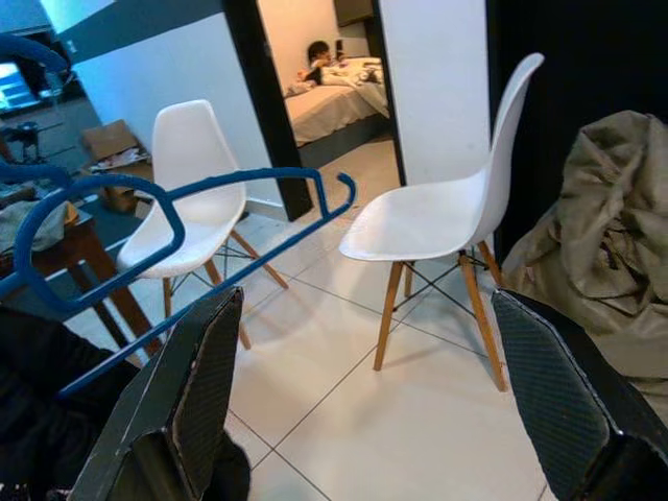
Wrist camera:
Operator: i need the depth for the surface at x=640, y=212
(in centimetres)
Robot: 79.5 centimetres
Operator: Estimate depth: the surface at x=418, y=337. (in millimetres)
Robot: 1205 millimetres
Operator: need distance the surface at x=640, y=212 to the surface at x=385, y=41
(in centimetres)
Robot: 83.3 centimetres
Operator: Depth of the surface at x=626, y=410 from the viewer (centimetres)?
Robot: 6.9 centimetres
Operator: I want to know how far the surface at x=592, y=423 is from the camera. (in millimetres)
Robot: 71 millimetres
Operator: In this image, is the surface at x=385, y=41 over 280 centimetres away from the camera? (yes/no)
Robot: No
